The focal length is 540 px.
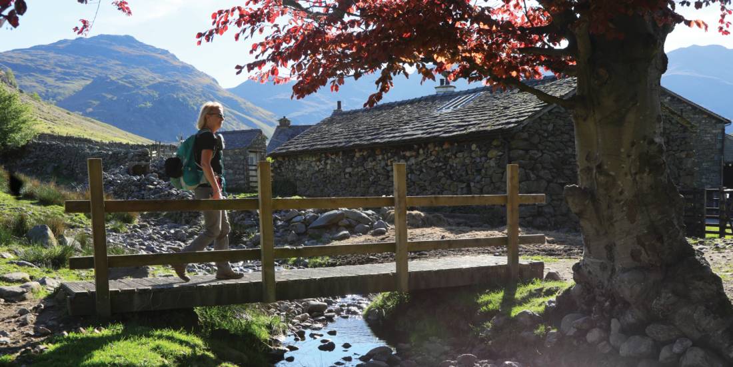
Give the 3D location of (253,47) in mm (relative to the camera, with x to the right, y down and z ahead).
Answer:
(-1299, -1559, 6172)

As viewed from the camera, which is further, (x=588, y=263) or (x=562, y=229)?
(x=562, y=229)

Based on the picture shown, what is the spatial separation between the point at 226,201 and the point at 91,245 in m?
5.88

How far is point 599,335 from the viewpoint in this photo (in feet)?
16.3

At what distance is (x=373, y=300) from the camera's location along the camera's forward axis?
8.43m

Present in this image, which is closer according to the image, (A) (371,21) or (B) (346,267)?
(A) (371,21)

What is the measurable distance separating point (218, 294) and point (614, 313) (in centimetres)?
387

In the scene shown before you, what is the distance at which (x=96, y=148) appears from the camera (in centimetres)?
3416

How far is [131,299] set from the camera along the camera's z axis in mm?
5090

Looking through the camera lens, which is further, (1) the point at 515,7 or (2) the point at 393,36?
(1) the point at 515,7

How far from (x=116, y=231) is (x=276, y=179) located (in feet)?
39.9

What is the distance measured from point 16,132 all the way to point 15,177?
1916 centimetres

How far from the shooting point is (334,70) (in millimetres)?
5613

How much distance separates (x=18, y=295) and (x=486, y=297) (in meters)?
5.15

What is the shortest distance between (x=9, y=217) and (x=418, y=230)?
8590 millimetres

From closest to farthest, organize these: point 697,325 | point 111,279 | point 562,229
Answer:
1. point 697,325
2. point 111,279
3. point 562,229

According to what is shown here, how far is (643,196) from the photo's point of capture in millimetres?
5082

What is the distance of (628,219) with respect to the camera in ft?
16.9

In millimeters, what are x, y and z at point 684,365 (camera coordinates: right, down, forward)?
(2543, 1456, 4289)

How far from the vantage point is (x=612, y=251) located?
532 centimetres

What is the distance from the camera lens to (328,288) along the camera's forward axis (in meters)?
5.98

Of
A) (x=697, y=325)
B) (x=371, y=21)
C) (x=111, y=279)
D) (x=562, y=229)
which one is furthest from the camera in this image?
(x=562, y=229)

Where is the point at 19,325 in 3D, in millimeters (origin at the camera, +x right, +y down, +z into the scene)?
(-3133, 1279, 4848)
